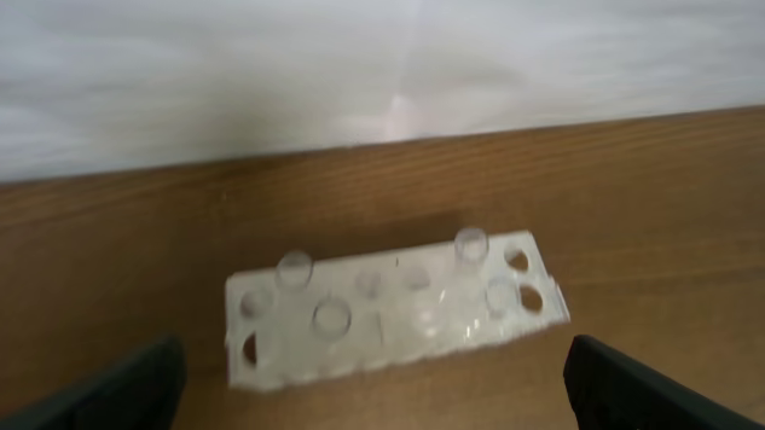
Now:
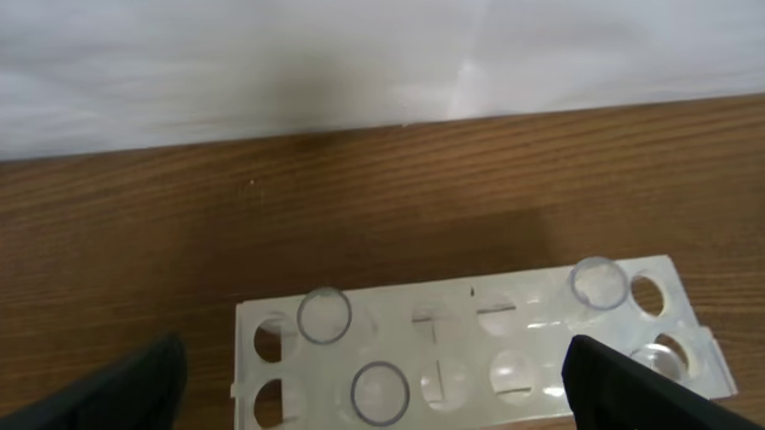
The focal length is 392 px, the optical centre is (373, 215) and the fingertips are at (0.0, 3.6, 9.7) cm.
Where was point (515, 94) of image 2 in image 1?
[437, 121]
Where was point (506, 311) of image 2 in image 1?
[422, 276]
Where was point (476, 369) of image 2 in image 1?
[400, 314]
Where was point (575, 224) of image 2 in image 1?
[486, 221]
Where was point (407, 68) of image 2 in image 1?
[347, 101]
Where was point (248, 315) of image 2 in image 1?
[235, 287]
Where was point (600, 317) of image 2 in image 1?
[484, 274]
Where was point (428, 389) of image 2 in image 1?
[370, 335]
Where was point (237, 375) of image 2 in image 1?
[229, 329]
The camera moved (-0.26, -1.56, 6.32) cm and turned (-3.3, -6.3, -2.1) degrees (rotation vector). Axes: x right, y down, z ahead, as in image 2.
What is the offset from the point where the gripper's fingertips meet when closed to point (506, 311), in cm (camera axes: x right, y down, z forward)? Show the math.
In image 1: (422, 276)
Lens distortion: small
Corrected for the turn = (422, 276) rotated by (3.3, 6.3, 2.1) degrees = (464, 257)
Disparity in y = 257 - 311 = -54 px
Pixels from centre = 257 - 215 = 42 px
Depth = (focal length * move down - pixels from centre * move ahead) / disparity = (392 * (-1.56) - 42 * 6.32) / (-54) = (-611.52 - 265.44) / (-54) = -876.96 / (-54) = 16.2 cm
Right of the camera = (x - centre x) * depth / focal length = (506 - 373) * 16.2 / 392 = 5.5 cm
Down from the camera = (y - centre y) * depth / focal length = (311 - 215) * 16.2 / 392 = 4.0 cm
Offset = (right, down, depth) - fingertips = (5.5, 4.0, 16.2) - (0.0, 3.6, 9.7) = (5.5, 0.4, 6.5) cm
Between the fingers? no
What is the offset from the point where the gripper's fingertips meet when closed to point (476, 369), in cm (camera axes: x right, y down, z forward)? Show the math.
In image 1: (400, 314)
Lens distortion: small
Corrected for the turn = (400, 314) rotated by (3.3, 6.3, 2.1) degrees = (440, 293)
Disparity in y = 293 - 369 = -76 px
Pixels from centre = 293 - 215 = 78 px
Depth = (focal length * move down - pixels from centre * move ahead) / disparity = (392 * (-1.56) - 78 * 6.32) / (-76) = (-611.52 - 492.96) / (-76) = -1104.48 / (-76) = 14.5 cm
Right of the camera = (x - centre x) * depth / focal length = (476 - 373) * 14.5 / 392 = 3.8 cm
Down from the camera = (y - centre y) * depth / focal length = (369 - 215) * 14.5 / 392 = 5.7 cm
Offset = (right, down, depth) - fingertips = (3.8, 5.7, 14.5) - (0.0, 3.6, 9.7) = (3.8, 2.1, 4.8) cm
Between the fingers? no
